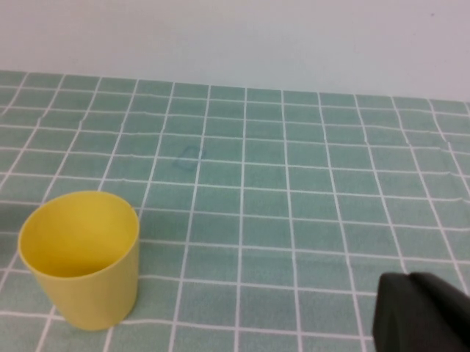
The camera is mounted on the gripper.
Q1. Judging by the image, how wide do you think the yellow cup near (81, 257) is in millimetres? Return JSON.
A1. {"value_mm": 75}

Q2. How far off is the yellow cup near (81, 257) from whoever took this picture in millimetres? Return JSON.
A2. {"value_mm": 354}

